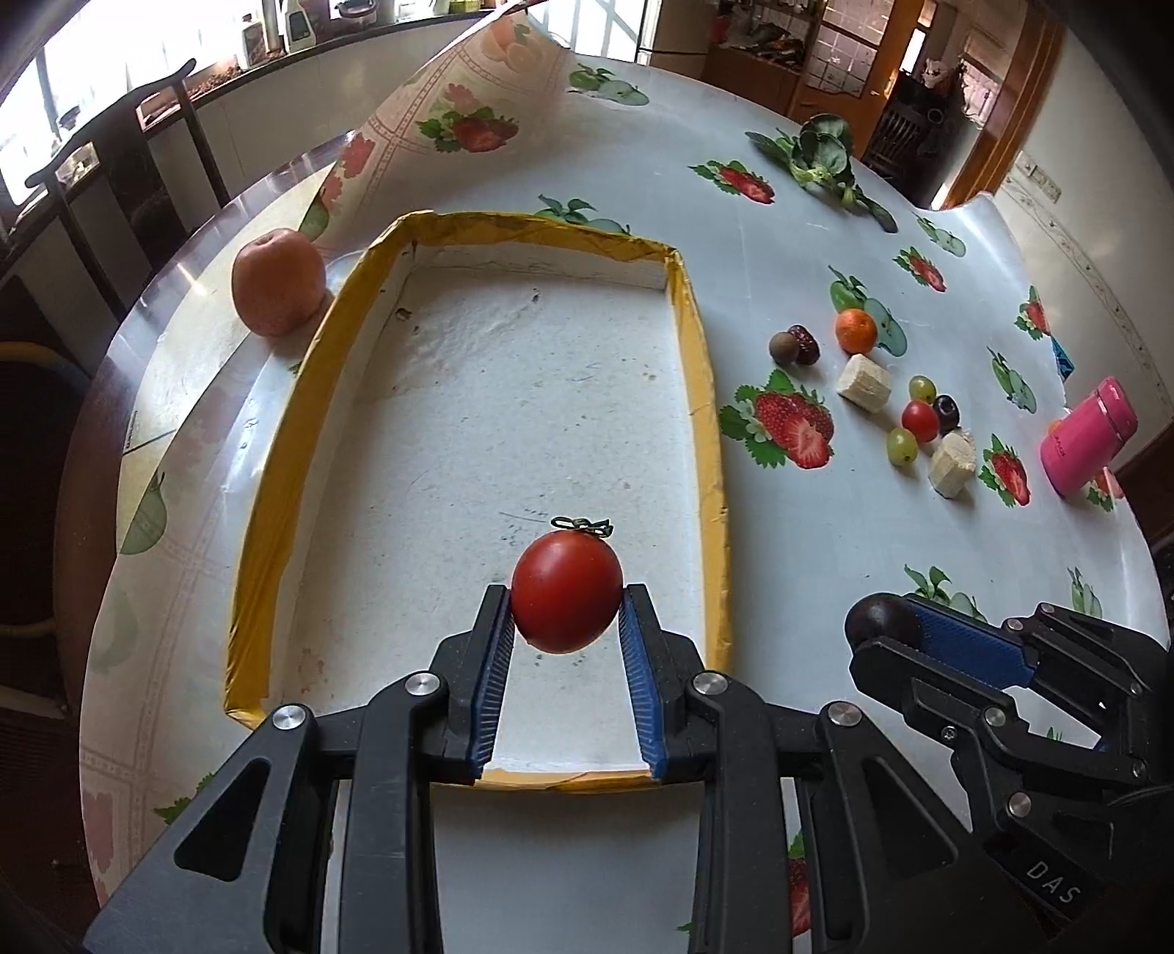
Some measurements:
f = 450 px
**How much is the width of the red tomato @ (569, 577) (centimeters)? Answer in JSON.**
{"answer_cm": 2.9}

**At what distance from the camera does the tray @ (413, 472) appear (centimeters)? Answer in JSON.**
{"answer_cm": 21.2}

